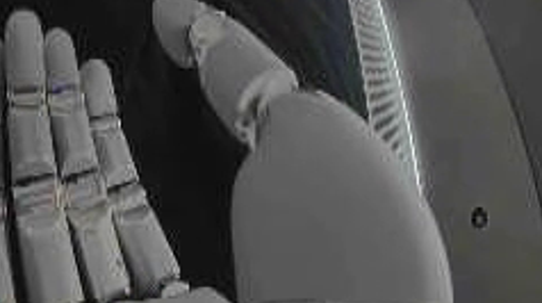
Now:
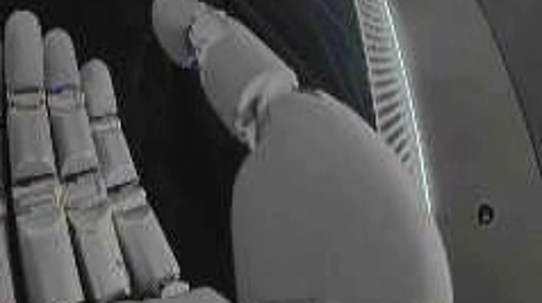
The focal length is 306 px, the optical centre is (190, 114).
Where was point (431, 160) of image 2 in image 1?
[424, 162]
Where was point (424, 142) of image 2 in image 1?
[417, 143]
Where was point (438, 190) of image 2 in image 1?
[432, 192]
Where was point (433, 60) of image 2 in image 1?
[427, 63]
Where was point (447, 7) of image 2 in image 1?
[441, 11]
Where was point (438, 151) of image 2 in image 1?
[432, 153]
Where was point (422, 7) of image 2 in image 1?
[416, 11]
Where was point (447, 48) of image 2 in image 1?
[441, 52]
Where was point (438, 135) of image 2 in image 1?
[432, 138]
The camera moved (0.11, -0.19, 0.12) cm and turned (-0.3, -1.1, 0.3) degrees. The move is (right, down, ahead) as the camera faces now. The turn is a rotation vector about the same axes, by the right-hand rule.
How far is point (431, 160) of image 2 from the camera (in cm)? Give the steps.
Match in image 1: (424, 162)
Lens distortion: too large to triangulate
Depth by eye ≈ 141.0 cm
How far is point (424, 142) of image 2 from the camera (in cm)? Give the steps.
Match in image 1: (417, 143)
Lens distortion: too large to triangulate
Depth by eye ≈ 147.6 cm
